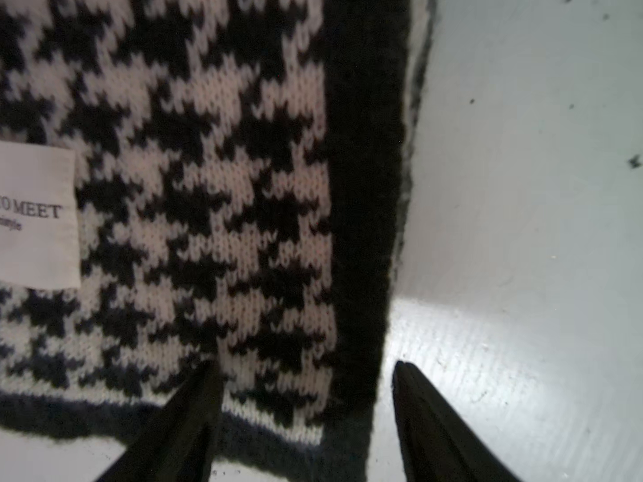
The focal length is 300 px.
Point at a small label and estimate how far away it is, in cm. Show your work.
Pixel: (6, 185)
Edges: (5, 142), (12, 282)
Span in the image = sqrt((12 - 5)^2 + (282 - 142)^2) = 140 px
Physical span: about 4.2 cm
Distance from the camera = focal length * physical span / span in the image = 300 * 4.2 / 140 = 9.0 cm
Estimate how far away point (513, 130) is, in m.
0.101
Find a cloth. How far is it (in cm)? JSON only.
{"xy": [213, 69], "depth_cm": 7.0}
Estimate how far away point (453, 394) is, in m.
0.124
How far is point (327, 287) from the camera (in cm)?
8.3
